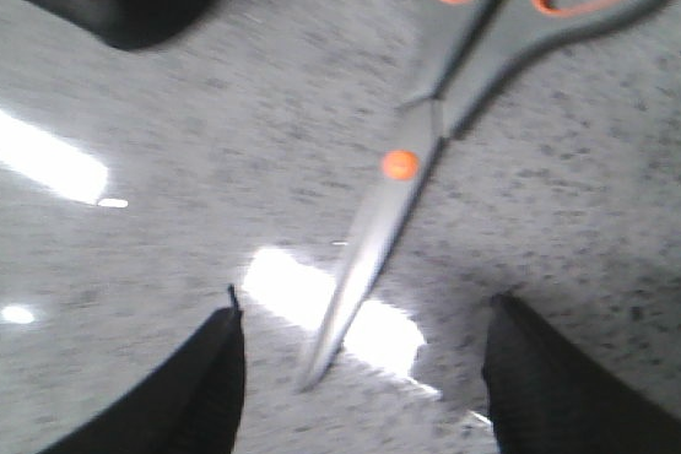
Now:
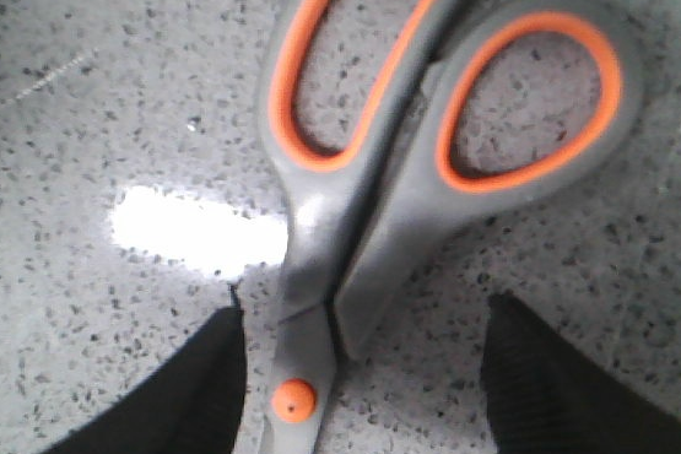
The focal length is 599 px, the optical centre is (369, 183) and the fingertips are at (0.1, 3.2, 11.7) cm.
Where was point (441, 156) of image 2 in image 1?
out of view
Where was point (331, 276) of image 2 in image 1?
[441, 76]
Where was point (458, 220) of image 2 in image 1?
[542, 34]
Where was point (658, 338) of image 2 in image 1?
out of view
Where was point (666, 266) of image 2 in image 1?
out of view
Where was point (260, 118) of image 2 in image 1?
out of view
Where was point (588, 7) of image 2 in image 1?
out of view
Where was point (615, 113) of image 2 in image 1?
out of view
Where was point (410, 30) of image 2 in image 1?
out of view
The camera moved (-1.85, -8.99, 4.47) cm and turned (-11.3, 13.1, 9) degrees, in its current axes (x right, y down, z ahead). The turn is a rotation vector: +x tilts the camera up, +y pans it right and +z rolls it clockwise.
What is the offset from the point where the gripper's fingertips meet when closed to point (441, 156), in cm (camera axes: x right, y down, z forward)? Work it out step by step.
Same point in image 1: out of view, so can't triangulate
Depth by eye ≈ 12.5 cm
Right of the camera = (x - centre x) * depth / focal length = (441 - 369) * 12.5 / 599 = 1.5 cm
Down from the camera = (y - centre y) * depth / focal length = (156 - 183) * 12.5 / 599 = -0.6 cm
Offset = (right, down, depth) - fingertips = (1.5, -0.6, 12.5) - (0.1, 3.2, 11.7) = (1.4, -3.8, 0.8) cm
Between the fingers? no
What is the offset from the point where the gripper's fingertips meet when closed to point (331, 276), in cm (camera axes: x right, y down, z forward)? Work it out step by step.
Same point in image 1: (441, 76)
Lens distortion: small
With the camera's turn undone = (441, 76) rotated by (11.3, -13.1, -9) degrees = (275, -52)
Shift in y = -52 - 276 = -328 px
Pixels from centre = -52 - 183 = -235 px
Depth = (focal length * move down - pixels from centre * move ahead) / shift = (599 * (-8.99) - (-235) * 4.47) / (-328) = (-5385.01 - (-1050.45)) / (-328) = -4334.56 / (-328) = 13.2 cm
Right of the camera = (x - centre x) * depth / focal length = (331 - 369) * 13.2 / 599 = -0.8 cm
Down from the camera = (y - centre y) * depth / focal length = (276 - 183) * 13.2 / 599 = 2.0 cm
Offset = (right, down, depth) - fingertips = (-0.8, 2.0, 13.2) - (0.1, 3.2, 11.7) = (-0.9, -1.2, 1.5) cm
Between the fingers? no
